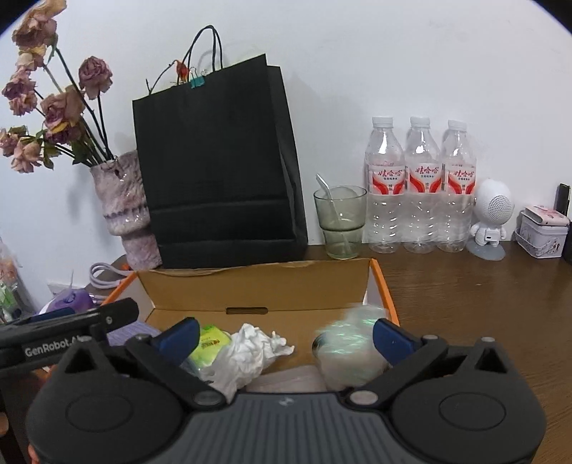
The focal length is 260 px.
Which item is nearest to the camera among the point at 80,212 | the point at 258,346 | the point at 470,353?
the point at 470,353

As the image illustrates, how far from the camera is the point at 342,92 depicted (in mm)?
371

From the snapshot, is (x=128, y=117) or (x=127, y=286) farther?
(x=128, y=117)

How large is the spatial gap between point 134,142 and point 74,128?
19.0 centimetres

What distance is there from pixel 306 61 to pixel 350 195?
0.819 ft

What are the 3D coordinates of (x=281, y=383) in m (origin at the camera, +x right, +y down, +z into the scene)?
(-0.004, 0.101, 0.199)

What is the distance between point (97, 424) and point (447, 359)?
0.102 m

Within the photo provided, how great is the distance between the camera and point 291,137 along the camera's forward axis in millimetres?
406

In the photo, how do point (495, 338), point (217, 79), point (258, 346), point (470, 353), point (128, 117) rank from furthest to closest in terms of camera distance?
1. point (128, 117)
2. point (217, 79)
3. point (495, 338)
4. point (258, 346)
5. point (470, 353)

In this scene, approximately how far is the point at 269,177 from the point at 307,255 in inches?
6.87

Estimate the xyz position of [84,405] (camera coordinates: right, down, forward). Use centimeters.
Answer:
(-4.7, 3.4, 4.1)

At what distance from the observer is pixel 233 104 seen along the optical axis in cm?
31.6

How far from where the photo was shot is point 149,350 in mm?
76

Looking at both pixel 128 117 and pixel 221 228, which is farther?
pixel 128 117

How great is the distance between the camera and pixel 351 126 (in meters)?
0.399

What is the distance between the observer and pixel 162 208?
0.416 meters

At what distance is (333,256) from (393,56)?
0.368 m

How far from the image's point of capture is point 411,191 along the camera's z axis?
378 millimetres

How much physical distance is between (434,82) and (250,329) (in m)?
0.460

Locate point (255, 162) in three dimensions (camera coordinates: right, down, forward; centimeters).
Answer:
(-4.1, -13.0, 34.5)

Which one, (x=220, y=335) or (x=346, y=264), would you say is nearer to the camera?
(x=220, y=335)

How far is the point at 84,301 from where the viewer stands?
32.1 cm

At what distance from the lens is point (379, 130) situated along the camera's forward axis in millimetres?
362
